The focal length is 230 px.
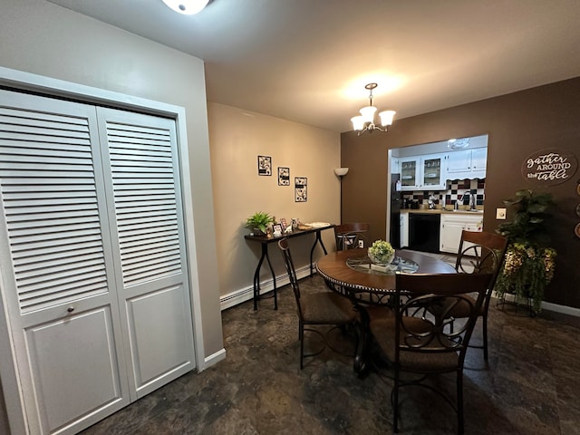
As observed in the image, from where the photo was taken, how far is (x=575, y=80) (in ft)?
7.63

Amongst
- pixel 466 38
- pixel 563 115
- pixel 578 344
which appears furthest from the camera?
pixel 563 115

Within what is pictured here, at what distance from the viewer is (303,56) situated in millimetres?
1812

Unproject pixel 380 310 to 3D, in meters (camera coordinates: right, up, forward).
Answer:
(0.73, -0.75, 1.89)

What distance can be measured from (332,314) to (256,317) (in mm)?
1170

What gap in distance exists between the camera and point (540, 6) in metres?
1.36

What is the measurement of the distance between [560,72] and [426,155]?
287 cm

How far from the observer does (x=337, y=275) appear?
1757 mm

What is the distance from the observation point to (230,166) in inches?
112

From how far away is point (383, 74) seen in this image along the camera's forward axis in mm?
2119

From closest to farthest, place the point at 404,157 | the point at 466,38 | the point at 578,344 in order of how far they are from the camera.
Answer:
the point at 466,38 < the point at 578,344 < the point at 404,157

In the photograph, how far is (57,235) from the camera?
1289 mm

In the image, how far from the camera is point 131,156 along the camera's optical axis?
1.52m

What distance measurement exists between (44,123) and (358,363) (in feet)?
8.10

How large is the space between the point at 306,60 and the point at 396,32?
2.15ft

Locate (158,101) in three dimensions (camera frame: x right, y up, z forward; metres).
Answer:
(-0.89, 0.79, 1.58)

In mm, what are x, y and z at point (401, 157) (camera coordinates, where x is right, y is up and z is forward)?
(2562, 1391, 5375)

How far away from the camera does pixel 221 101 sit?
2.64 m

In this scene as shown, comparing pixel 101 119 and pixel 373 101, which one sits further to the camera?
pixel 373 101

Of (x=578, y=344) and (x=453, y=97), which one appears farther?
(x=453, y=97)

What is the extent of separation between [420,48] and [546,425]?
2.54 meters

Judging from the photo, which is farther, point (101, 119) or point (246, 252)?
point (246, 252)

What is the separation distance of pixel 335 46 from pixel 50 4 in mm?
1655
